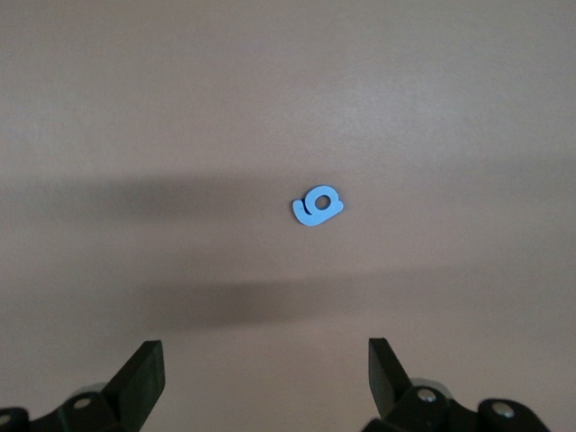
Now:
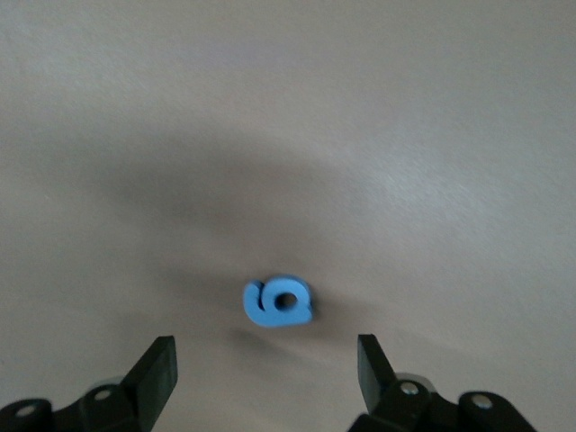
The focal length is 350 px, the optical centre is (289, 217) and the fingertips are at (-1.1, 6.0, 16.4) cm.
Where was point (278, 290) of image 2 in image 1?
[315, 196]
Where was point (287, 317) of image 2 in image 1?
[327, 212]
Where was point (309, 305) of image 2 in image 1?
[339, 198]
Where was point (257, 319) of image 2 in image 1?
[308, 222]
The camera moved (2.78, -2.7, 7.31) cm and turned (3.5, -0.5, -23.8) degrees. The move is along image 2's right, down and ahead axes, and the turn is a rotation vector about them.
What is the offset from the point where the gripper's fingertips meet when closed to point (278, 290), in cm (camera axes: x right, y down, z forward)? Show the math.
Match in image 1: (315, 196)
Lens distortion: small
Corrected for the turn = (315, 196) rotated by (-3.5, 0.5, 23.8) degrees = (320, 230)
Shift in y = 230 − 290 = -60 px
Pixels from centre = 230 − 217 = 13 px
Depth = (focal length × move down − pixels from centre × move ahead) ÷ shift = (350 × (-2.7) − 13 × 7.31) ÷ (-60) = (-945 − 95.03) ÷ (-60) = -1040.03 ÷ (-60) = 17.3 cm
Right of the camera = (x − centre x) × depth ÷ focal length = (278 − 289) × 17.3 ÷ 350 = -0.5 cm
Down from the camera = (y − centre y) × depth ÷ focal length = (290 − 217) × 17.3 ÷ 350 = 3.6 cm
From the fingertips = (right, down, depth) − fingertips = (-0.5, 3.6, 17.3) − (-1.1, 6.0, 16.4) = (0.6, -2.4, 0.9) cm
Would the fingertips close on that exact spot? no
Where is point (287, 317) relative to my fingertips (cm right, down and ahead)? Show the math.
Match in image 1: (327, 212)
Lens distortion: small
Corrected for the turn = (327, 212) rotated by (-3.5, 0.5, 23.8) degrees = (324, 249)
Shift in y = 249 − 317 = -68 px
Pixels from centre = 249 − 217 = 32 px
Depth = (focal length × move down − pixels from centre × move ahead) ÷ shift = (350 × (-2.7) − 32 × 7.31) ÷ (-68) = (-945 − 233.92) ÷ (-68) = -1178.92 ÷ (-68) = 17.3 cm
Right of the camera = (x − centre x) × depth ÷ focal length = (287 − 289) × 17.3 ÷ 350 = -0.1 cm
Down from the camera = (y − centre y) × depth ÷ focal length = (317 − 217) × 17.3 ÷ 350 = 4.9 cm
From the fingertips = (right, down, depth) − fingertips = (-0.1, 4.9, 17.3) − (-1.1, 6.0, 16.4) = (1.0, -1.1, 0.9) cm
Would the fingertips close on that exact spot? maybe
